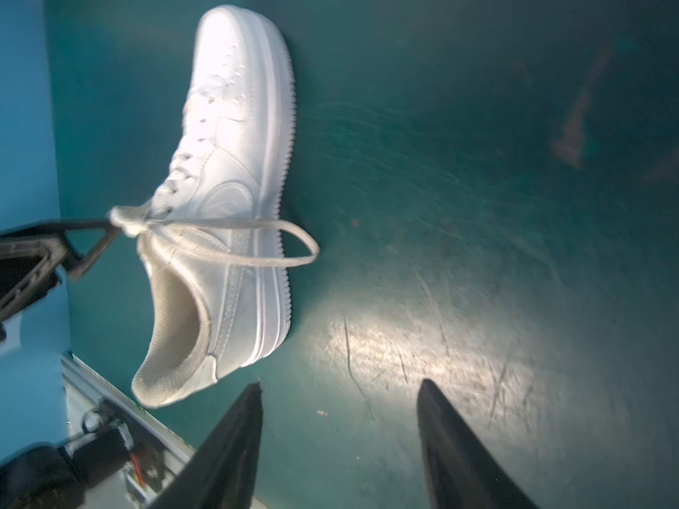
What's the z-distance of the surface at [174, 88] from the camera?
About 32.0 cm
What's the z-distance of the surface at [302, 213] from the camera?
About 24.8 cm
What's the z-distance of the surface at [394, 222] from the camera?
About 20.8 cm
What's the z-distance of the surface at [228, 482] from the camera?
About 8.0 cm
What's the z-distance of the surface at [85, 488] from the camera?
About 40.7 cm
